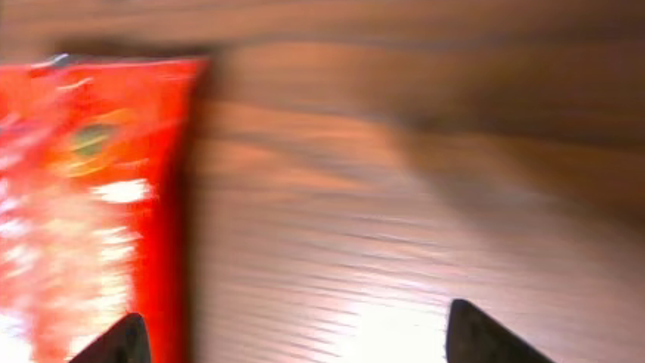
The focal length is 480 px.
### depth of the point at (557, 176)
13.7cm from the camera.

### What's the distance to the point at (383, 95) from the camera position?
Depth: 15.7cm.

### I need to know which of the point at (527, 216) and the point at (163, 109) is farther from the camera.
The point at (163, 109) is farther.

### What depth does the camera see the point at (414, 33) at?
About 15.2cm.

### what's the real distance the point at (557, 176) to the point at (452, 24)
5.4cm

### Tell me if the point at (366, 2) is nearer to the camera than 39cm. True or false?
True.

